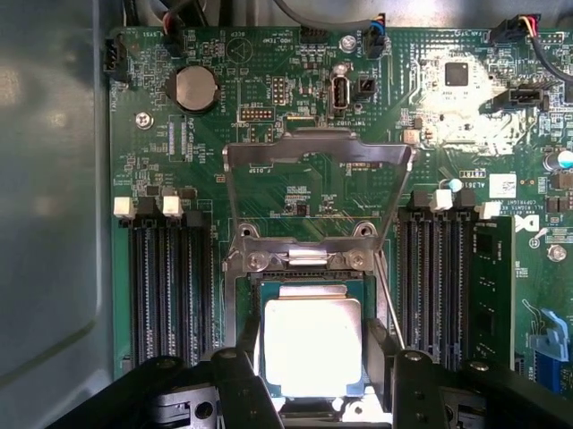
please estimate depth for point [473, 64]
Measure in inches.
7 in.
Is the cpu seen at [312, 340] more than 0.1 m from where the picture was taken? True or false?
True.
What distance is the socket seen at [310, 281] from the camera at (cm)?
16 cm.
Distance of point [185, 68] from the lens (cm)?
16 cm.
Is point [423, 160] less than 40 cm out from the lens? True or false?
True.
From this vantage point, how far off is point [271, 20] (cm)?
18 cm.
